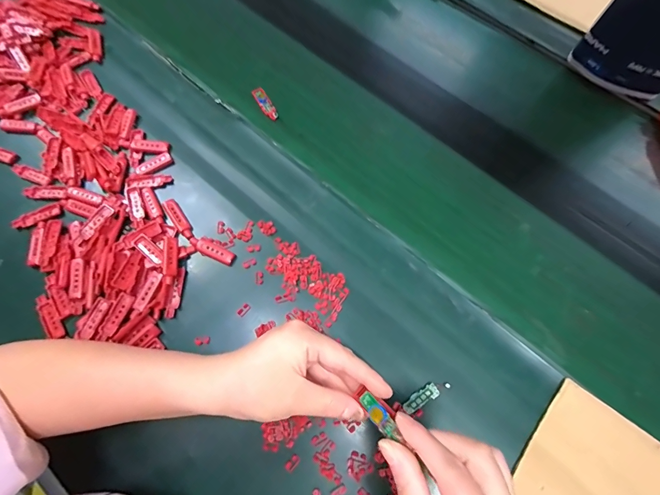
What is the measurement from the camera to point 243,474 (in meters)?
0.329

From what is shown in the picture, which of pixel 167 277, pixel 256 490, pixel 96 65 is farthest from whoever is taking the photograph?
pixel 96 65

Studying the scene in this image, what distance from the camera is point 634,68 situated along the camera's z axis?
0.460 m

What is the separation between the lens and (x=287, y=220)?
41.1 centimetres

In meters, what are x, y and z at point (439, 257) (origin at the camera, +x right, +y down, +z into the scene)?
(0.134, 0.012, 0.422)

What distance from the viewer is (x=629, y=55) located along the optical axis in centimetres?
45.4

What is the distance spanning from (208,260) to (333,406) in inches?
9.11

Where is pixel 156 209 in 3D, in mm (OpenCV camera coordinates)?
(-207, -45, 411)

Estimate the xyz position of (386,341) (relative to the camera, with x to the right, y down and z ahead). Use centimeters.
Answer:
(6.0, 10.1, 36.8)

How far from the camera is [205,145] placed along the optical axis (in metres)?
0.458

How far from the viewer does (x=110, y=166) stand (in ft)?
1.366

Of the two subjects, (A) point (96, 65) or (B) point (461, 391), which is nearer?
(B) point (461, 391)

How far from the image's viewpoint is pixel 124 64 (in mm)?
484

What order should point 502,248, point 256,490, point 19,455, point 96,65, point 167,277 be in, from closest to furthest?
point 19,455
point 256,490
point 167,277
point 502,248
point 96,65

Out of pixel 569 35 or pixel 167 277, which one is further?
pixel 569 35

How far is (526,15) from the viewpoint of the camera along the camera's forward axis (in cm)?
56.9

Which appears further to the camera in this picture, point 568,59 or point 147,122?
point 568,59

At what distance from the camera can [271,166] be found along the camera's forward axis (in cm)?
45.5

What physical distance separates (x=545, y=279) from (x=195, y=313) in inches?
15.87

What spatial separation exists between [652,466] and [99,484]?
52.3 cm

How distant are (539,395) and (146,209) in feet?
1.565

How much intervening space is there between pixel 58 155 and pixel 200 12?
0.650 metres

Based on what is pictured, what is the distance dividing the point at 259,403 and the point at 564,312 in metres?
0.352
